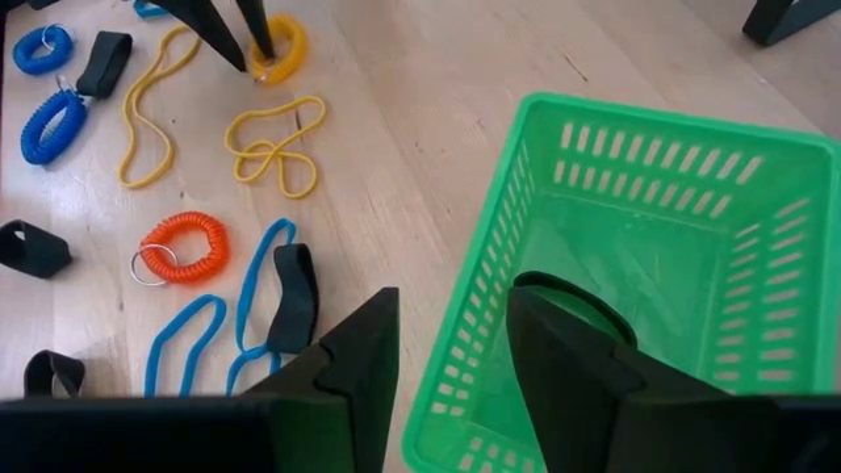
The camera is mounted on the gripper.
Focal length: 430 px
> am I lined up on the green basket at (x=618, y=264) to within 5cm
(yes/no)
No
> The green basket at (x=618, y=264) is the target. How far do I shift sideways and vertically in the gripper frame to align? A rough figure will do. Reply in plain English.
Aligning the claw with the green basket at (x=618, y=264) in the tool frame takes 8cm right and 3cm down.
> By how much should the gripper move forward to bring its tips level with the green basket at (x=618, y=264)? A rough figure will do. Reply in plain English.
Projected onto the approach axis, the distance from the fingertips to the green basket at (x=618, y=264) comes to 9cm.
